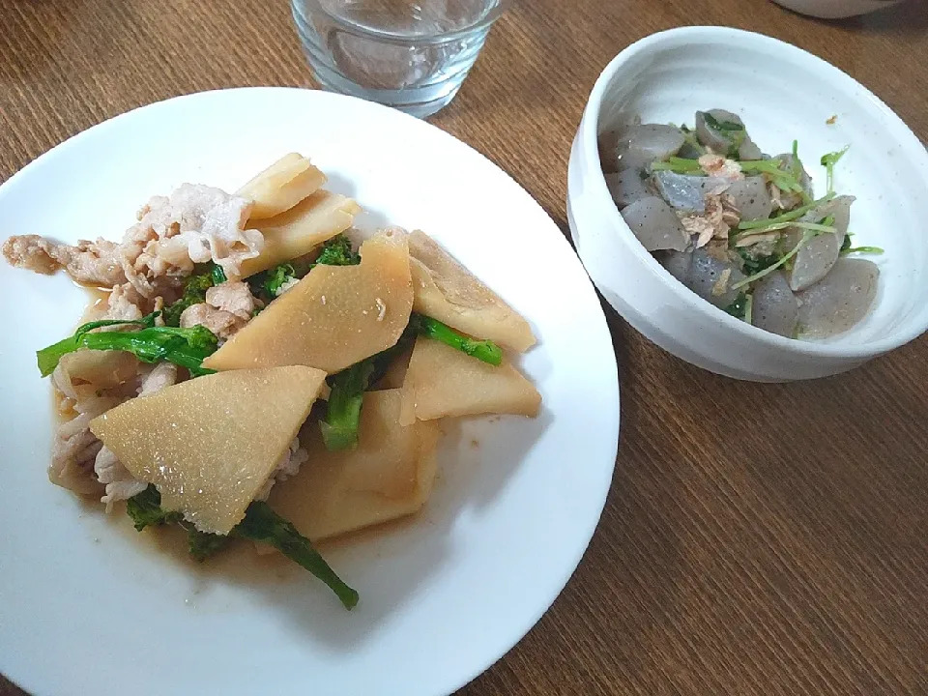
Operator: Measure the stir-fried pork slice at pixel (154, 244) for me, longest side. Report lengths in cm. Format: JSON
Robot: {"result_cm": 9.2}
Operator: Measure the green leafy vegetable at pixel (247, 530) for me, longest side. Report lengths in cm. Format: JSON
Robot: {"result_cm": 8.4}
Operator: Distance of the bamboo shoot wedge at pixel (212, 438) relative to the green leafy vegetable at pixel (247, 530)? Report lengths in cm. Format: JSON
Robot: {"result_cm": 3.6}
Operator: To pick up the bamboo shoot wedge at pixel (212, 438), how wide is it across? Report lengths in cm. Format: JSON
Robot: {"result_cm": 4.9}
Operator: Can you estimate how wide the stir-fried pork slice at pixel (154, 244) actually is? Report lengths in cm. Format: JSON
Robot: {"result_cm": 3.3}
